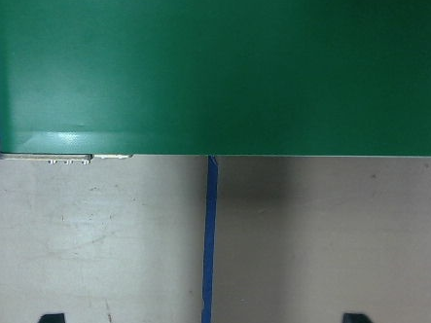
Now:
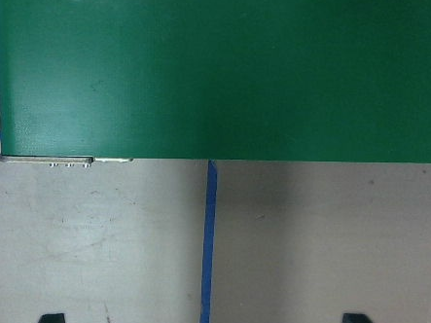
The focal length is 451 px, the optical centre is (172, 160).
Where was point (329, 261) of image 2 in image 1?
[331, 256]
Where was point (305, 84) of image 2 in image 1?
[306, 77]
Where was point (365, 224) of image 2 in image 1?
[367, 218]
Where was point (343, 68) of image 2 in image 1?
[345, 61]
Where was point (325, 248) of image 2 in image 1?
[327, 243]
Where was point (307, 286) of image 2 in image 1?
[309, 281]
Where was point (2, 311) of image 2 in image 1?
[3, 309]
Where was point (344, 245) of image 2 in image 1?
[346, 240]
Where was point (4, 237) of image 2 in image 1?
[4, 235]
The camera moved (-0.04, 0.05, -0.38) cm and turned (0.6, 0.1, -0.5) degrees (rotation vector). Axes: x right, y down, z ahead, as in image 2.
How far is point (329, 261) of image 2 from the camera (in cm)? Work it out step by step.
In image 1: (331, 256)
Lens distortion: small
With the camera's turn undone = (331, 256) rotated by (-0.6, -0.1, 0.5) degrees = (330, 262)
Shift in x = 330 - 329 = 1 px, too small to triangulate
Depth by eye ≈ 47.0 cm
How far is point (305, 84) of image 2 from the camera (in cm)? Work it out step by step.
In image 1: (306, 77)
Lens distortion: small
With the camera's turn undone = (306, 77) rotated by (-0.6, -0.1, 0.5) degrees = (306, 83)
Shift in x = 306 - 305 = 1 px, too small to triangulate
Depth by eye ≈ 37.5 cm
